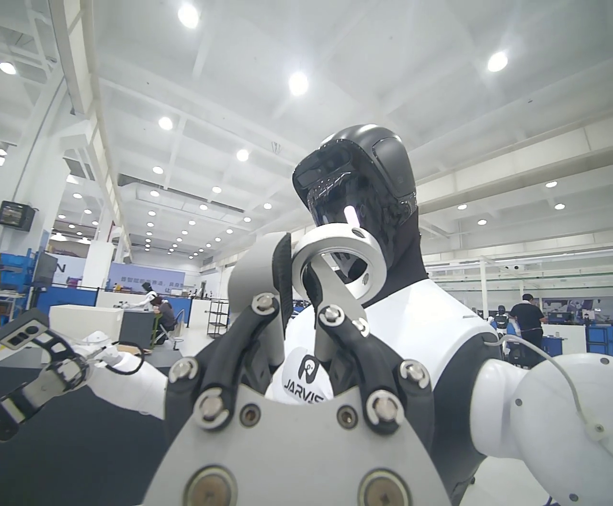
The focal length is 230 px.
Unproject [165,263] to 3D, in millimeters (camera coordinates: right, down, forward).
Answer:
(-4389, 254, 7424)

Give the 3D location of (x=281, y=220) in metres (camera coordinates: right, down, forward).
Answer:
(-0.573, -1.168, 7.581)

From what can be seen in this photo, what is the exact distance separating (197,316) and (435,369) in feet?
22.943

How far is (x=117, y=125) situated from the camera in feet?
15.463

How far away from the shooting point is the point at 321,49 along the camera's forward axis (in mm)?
3380

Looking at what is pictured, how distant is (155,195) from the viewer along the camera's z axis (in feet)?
22.648

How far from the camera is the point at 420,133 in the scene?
4475mm

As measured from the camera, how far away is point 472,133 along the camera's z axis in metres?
4.190

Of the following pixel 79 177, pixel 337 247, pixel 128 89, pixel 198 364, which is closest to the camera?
pixel 198 364

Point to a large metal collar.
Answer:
(375, 280)

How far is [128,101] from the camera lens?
4206mm

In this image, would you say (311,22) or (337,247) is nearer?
(337,247)

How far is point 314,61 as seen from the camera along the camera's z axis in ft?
11.605

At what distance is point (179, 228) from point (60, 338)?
320.65 inches

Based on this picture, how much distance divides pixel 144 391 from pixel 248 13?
4.537 metres

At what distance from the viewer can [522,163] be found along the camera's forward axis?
12.923ft

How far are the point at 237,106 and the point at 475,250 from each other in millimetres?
7023

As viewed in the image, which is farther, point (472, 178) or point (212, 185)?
point (212, 185)
